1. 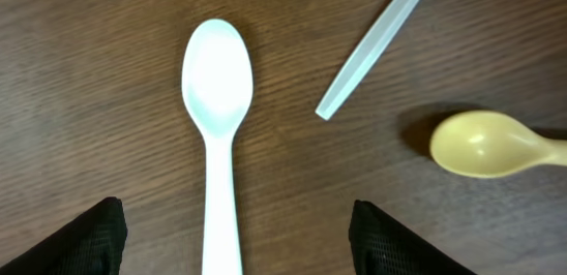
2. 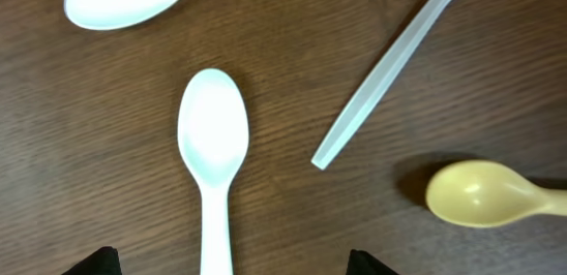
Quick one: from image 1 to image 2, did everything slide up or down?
down

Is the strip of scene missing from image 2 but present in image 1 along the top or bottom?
bottom

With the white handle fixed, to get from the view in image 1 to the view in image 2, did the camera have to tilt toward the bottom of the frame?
no

